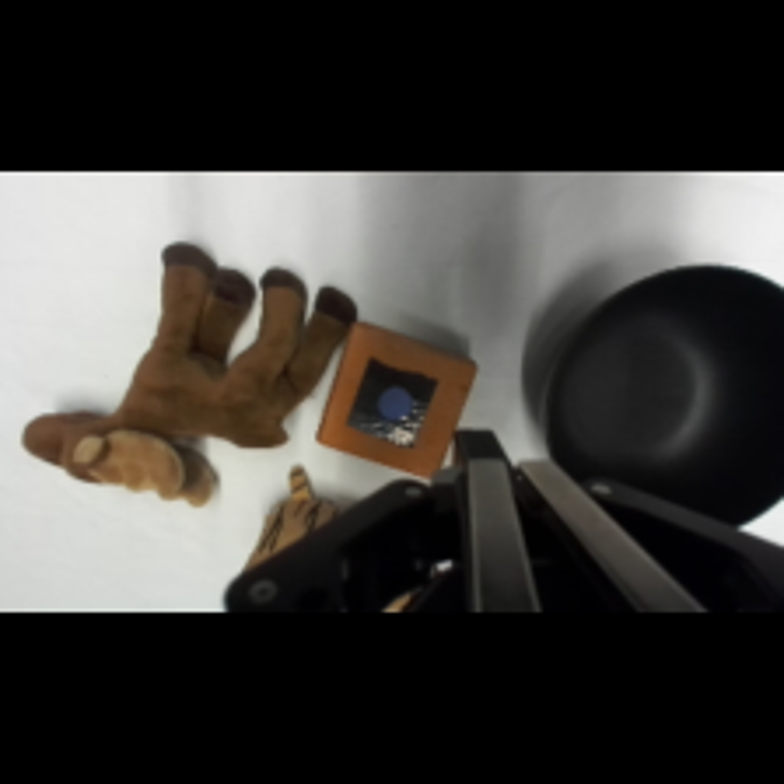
Prompt: Wider than 7 centimeters? I mean the small reddish-brown wooden block at x=383, y=372.
A: No
B: Yes
Response: B

Prompt: Depth to the small reddish-brown wooden block at x=383, y=372, please.
A: 41.7 centimeters
B: 29.1 centimeters
C: 14.2 centimeters
D: 20.4 centimeters
Response: B

